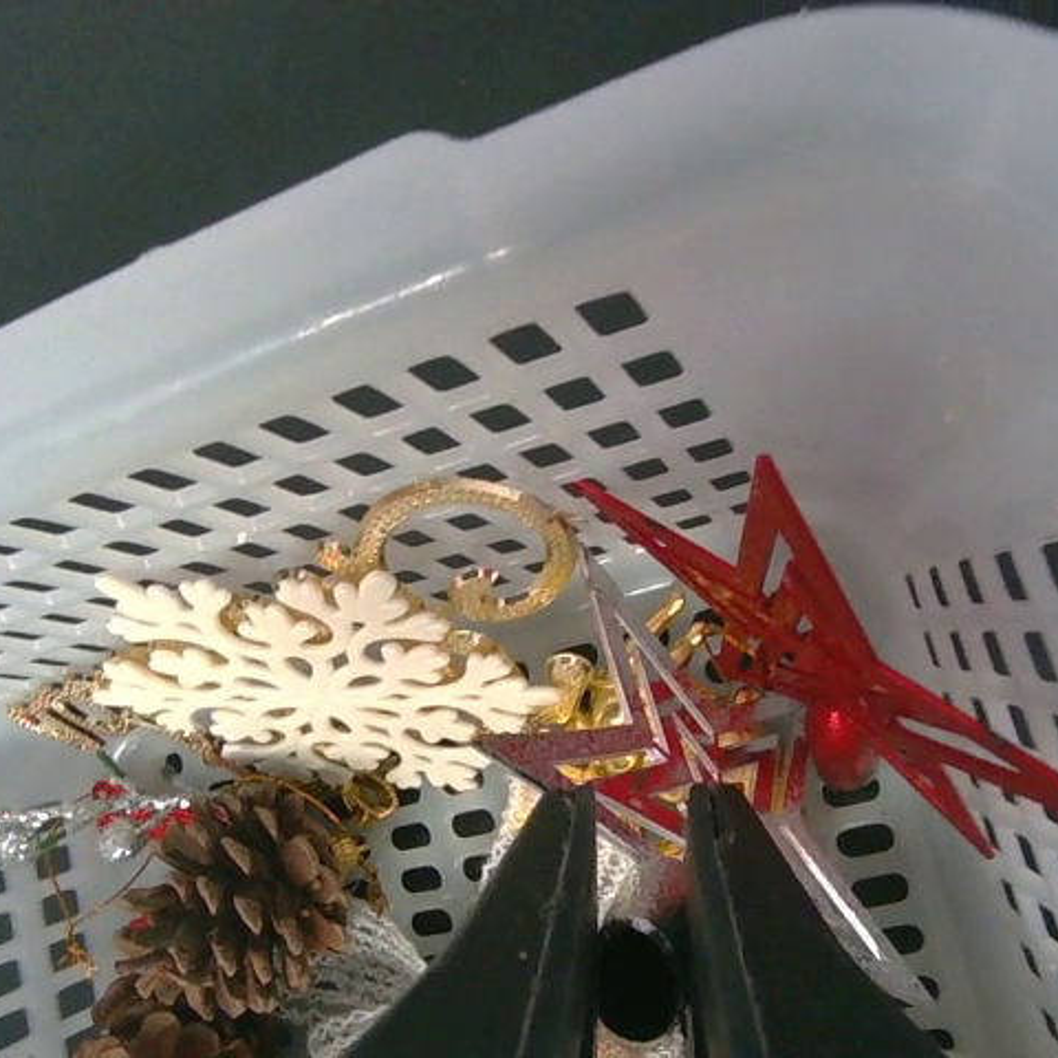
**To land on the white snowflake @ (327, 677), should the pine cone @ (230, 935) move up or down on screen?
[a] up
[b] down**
a

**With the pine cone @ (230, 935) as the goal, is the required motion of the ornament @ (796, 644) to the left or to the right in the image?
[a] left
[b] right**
a

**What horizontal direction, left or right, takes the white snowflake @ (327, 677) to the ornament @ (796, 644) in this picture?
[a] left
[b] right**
b

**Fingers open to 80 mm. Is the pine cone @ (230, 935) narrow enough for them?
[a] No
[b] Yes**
b

